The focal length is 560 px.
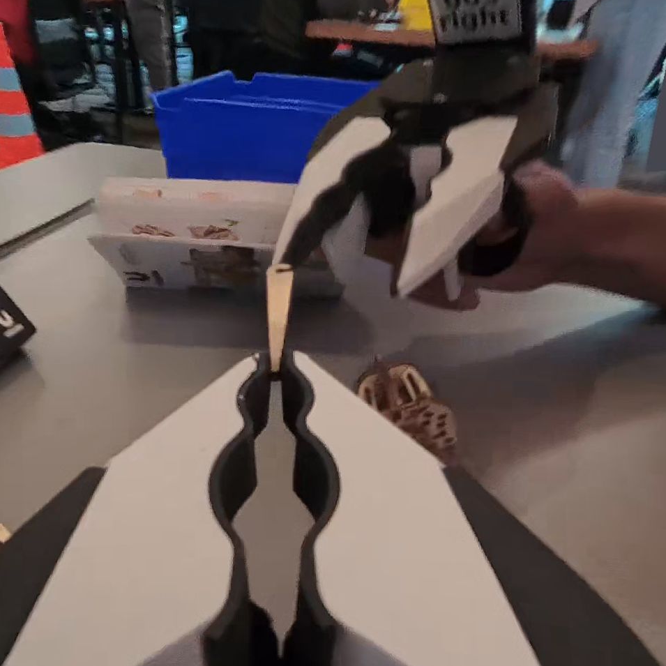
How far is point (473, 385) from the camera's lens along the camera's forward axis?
0.343 m

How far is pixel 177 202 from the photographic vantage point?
1.158 feet

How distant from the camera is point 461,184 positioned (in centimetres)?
22.6

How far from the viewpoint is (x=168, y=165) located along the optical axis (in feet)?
1.828

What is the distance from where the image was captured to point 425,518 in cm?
8.5

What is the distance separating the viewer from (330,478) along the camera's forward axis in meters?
0.092

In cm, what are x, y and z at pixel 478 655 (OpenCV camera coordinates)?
(1.7, 3.9, 6.4)

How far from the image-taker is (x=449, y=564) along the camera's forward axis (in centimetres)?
7.7

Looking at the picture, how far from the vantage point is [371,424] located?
4.24 inches

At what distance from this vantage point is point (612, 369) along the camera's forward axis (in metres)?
0.374
